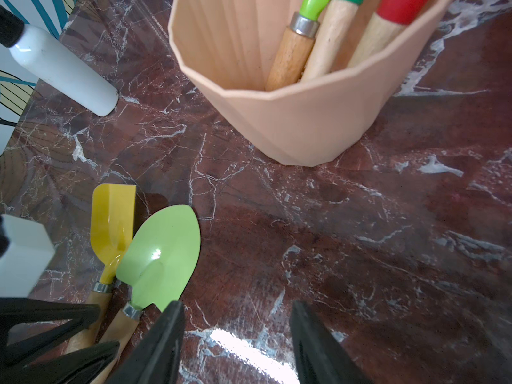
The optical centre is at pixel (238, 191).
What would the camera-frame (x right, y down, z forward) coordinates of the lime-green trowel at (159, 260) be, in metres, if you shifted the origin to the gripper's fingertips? (-0.081, 0.019, 0.131)
